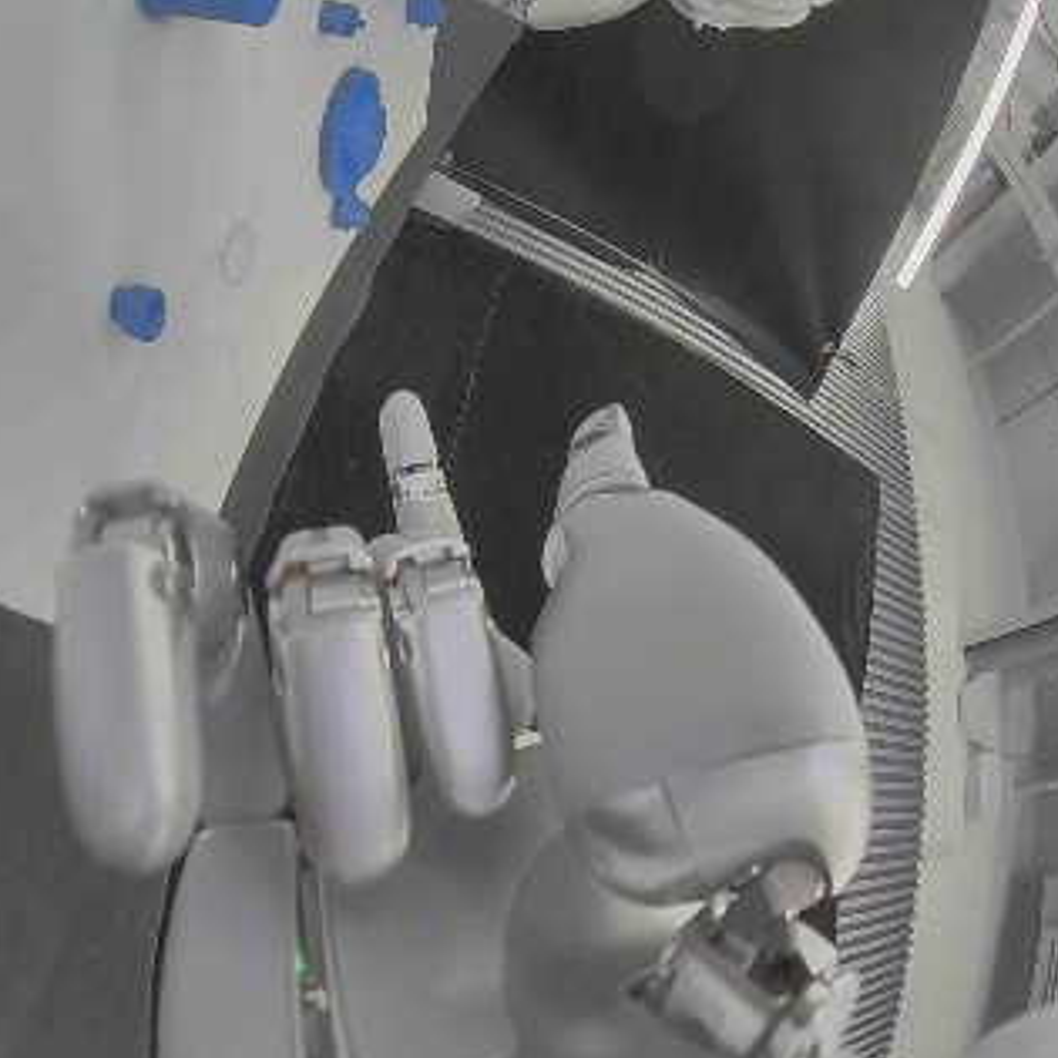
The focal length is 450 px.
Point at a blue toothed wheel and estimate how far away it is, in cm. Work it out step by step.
Location: (354, 119)
Endpoints: (352, 68), (352, 230)
Apparent size = 230 − 68 = 162 px
Physical size ≈ 8.1 cm
Distance from the camera = focal length × physical size ÷ apparent size = 450 × 8.1 ÷ 162 = 22.5 cm
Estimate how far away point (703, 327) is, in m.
1.124
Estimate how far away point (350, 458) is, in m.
0.756
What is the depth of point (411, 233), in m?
0.869
